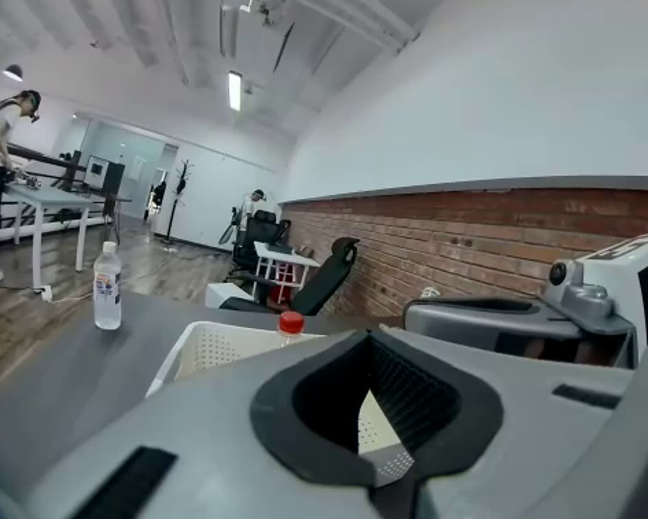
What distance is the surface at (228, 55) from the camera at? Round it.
Approximately 175 centimetres
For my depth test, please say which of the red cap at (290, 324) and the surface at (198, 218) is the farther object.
The surface at (198, 218)
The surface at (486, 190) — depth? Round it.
Approximately 67 centimetres
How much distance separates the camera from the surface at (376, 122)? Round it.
Approximately 132 centimetres
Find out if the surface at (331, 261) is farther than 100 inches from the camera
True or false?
False
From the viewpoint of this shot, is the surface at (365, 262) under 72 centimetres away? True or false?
False
